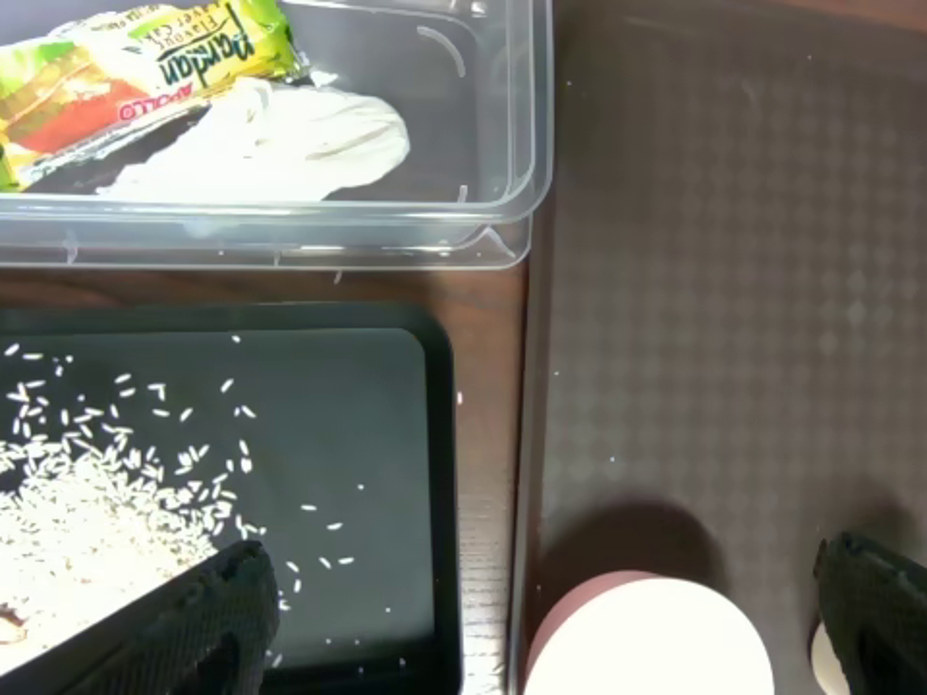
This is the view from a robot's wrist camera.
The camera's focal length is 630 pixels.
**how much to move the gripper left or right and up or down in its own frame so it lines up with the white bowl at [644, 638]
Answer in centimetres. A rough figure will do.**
It's 5cm right and 17cm down in the gripper's frame.

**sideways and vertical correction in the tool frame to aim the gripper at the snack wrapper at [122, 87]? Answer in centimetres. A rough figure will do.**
Go 18cm left and 6cm up.

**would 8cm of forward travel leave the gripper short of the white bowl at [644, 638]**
Yes.

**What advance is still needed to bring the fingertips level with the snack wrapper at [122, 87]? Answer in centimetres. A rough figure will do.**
21cm.

